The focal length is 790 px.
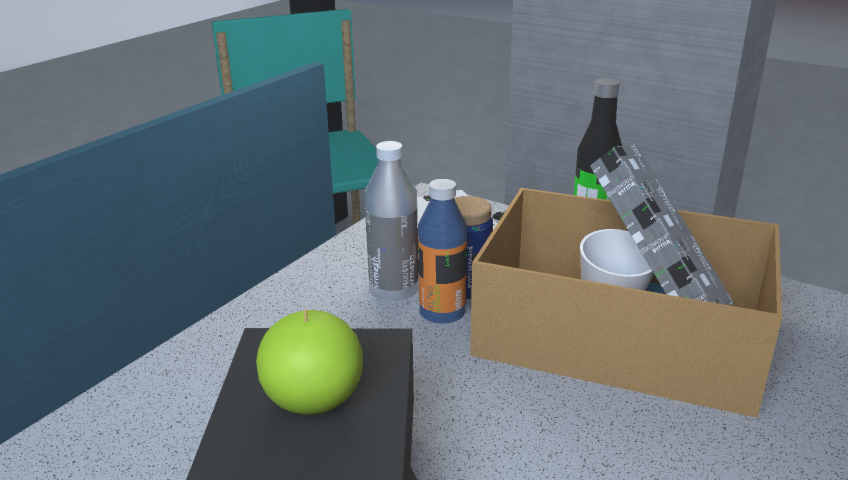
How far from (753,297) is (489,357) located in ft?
1.090

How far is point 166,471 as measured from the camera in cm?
72.8

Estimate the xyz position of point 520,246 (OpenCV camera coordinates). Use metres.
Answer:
(0.125, 0.008, 1.020)

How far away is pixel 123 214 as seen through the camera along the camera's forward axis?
106.3 centimetres

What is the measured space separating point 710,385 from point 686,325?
2.84 inches

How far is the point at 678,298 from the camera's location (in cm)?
75.7

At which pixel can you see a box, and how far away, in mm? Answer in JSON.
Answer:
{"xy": [657, 226], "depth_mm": 813}

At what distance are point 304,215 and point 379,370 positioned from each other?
75.0 cm

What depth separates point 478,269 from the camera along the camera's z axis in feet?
2.703

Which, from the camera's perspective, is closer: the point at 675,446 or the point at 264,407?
the point at 264,407

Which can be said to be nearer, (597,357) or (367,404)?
(367,404)

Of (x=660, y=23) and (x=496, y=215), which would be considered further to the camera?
(x=660, y=23)

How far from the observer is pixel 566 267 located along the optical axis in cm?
101.0

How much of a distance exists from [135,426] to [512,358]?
39.5 centimetres

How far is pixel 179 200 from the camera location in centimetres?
113.9

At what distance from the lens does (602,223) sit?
37.97 inches

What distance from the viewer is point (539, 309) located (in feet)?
2.687

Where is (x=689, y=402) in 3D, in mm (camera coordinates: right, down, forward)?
(271, 166, 804)
